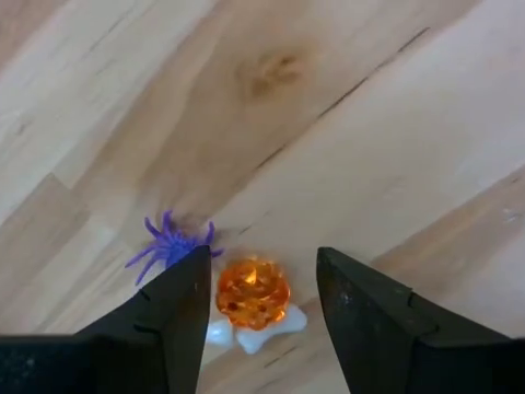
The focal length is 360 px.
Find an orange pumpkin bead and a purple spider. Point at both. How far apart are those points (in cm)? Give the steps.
Orange pumpkin bead: at (253, 296), depth ~ 11.3 cm
Purple spider: at (172, 245), depth ~ 11.7 cm
Difference across the image ~ 3.1 cm
Depth difference = 11.7 - 11.3 = 0.4 cm
Total distance = sqrt(difference across the image**2 + depth difference**2) = sqrt(3.1**2 + 0.4**2) = 3.1 cm
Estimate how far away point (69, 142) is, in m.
0.106
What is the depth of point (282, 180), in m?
0.106
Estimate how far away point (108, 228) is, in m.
0.117
